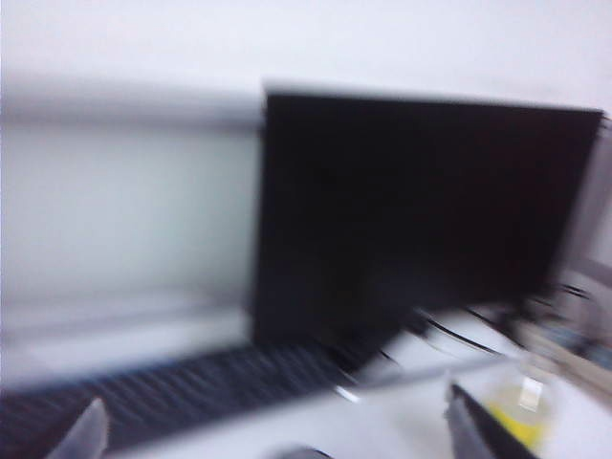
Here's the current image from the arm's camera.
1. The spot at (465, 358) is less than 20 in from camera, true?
No
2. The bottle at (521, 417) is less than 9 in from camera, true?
No
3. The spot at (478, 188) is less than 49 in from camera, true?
Yes
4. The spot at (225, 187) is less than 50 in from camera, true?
Yes
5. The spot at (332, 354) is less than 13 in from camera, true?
No
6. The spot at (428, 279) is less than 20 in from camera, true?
No
